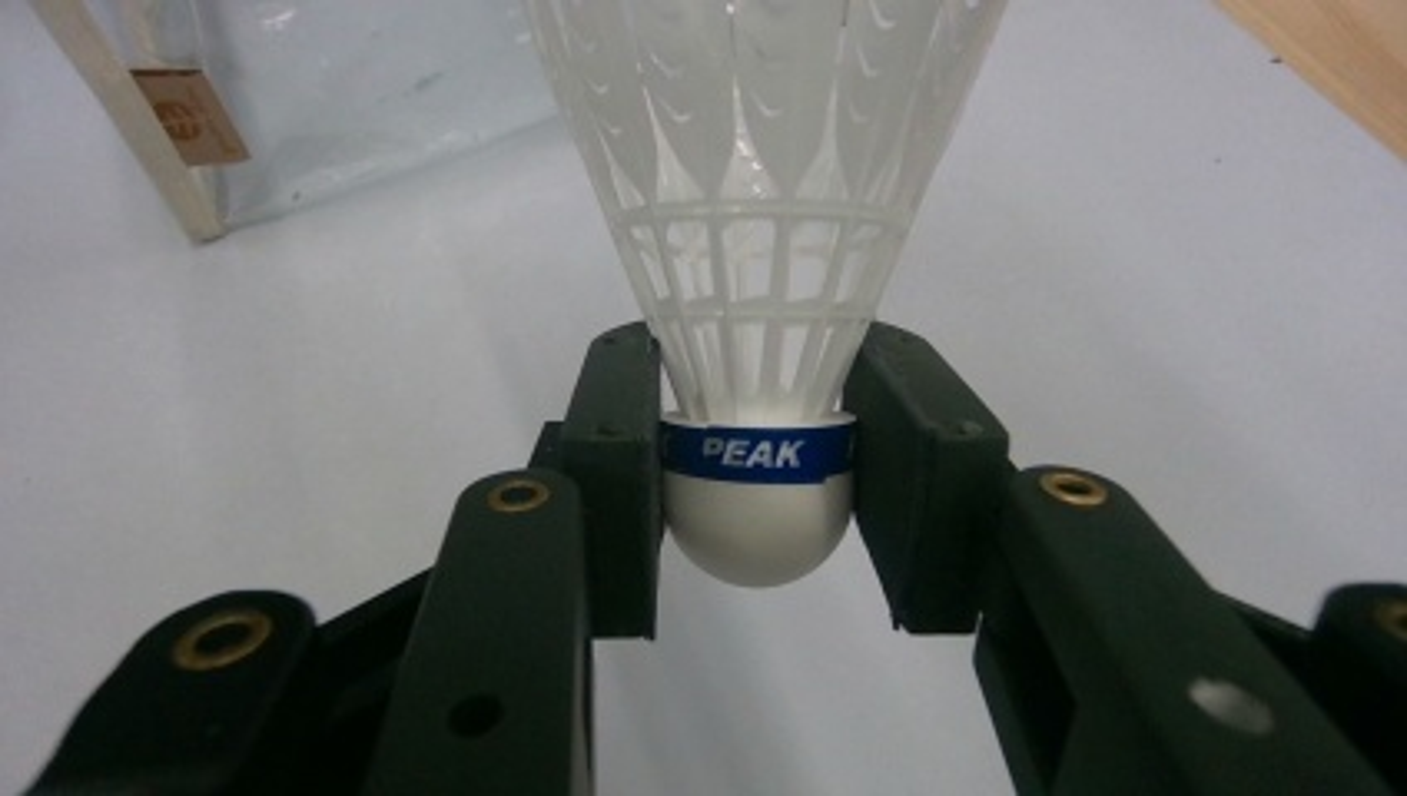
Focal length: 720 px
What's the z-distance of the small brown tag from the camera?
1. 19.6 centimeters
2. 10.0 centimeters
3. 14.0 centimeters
1

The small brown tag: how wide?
1.7 centimeters

